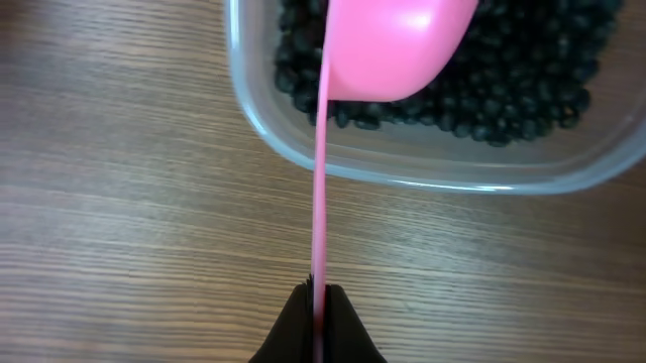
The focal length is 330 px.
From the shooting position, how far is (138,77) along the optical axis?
0.178 meters

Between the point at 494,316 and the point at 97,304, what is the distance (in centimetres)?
31.2

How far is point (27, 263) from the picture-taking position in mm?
230

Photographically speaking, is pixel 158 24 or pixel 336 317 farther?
pixel 158 24

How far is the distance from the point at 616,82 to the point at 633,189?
0.422 ft

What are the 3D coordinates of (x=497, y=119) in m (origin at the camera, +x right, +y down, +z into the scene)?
(0.083, -0.029, 0.153)

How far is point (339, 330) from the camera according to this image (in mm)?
66

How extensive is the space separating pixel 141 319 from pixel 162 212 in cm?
10.4

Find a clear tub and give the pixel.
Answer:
(424, 179)

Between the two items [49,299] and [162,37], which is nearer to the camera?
[162,37]

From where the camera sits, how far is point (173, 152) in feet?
0.646

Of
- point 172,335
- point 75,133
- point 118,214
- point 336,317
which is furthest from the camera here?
point 172,335

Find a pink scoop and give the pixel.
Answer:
(399, 45)

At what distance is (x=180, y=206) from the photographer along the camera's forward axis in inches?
8.37

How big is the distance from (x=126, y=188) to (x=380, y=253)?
0.174 metres

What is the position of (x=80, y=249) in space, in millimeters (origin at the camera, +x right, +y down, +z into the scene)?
(-167, 48, 226)

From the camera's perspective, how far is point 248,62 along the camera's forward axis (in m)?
0.109

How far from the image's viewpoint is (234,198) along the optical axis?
21.1cm

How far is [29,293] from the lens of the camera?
242 millimetres
